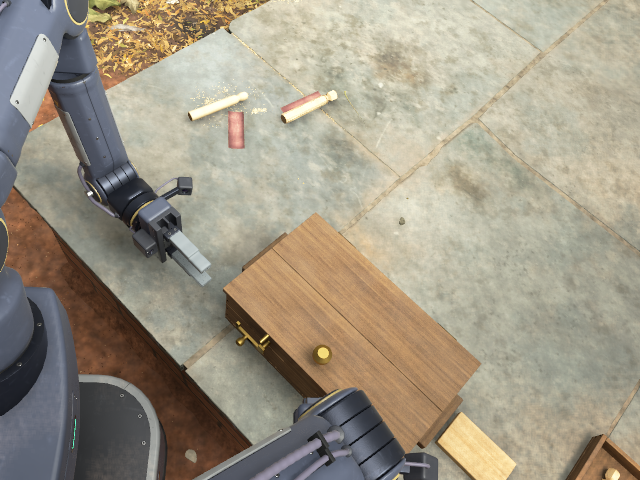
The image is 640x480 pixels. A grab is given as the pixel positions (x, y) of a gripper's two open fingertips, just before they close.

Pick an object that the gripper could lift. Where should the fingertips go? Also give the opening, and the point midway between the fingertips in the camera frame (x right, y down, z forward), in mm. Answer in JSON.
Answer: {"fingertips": [[214, 98], [224, 118]], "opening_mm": 56, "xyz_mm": [-214, -279, 1194]}

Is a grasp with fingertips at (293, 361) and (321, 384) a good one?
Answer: No

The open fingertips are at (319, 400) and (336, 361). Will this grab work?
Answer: No

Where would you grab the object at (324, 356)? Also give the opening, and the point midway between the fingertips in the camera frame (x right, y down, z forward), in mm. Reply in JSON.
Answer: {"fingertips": [[305, 350], [334, 367]], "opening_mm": 48, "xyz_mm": [0, 173, 821]}

